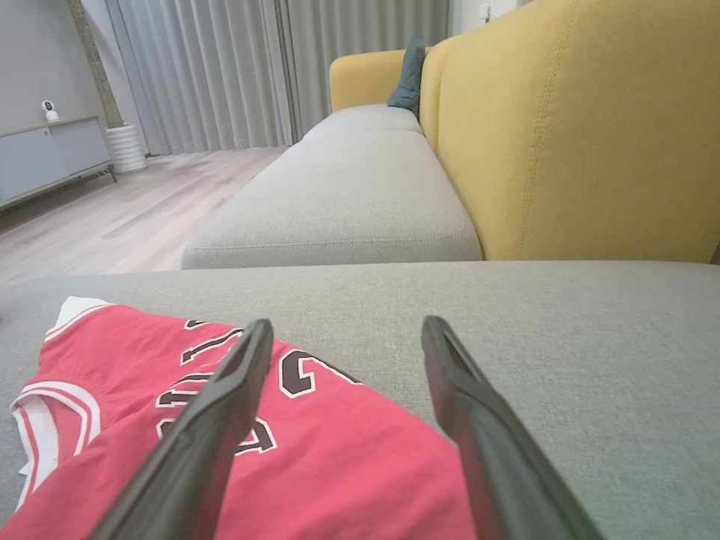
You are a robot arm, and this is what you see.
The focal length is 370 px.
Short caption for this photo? Gripper over a sofa in a living room
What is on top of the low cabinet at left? A small white device with a dark front
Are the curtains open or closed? Closed
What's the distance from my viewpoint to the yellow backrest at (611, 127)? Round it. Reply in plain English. 19 in.
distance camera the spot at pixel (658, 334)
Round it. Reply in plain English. Approximately 12 in.
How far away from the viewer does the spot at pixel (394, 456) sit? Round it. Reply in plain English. Depth: 7 in.
